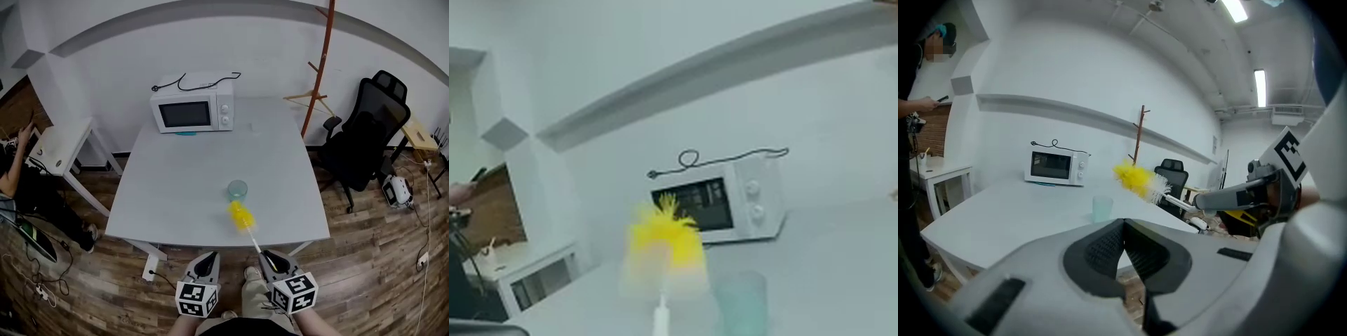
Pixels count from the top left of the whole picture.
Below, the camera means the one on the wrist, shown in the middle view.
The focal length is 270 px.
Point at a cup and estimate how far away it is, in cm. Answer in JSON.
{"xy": [744, 306], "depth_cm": 36.5}
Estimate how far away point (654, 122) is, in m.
1.391
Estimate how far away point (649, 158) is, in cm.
145.2
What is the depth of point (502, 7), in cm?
158.0
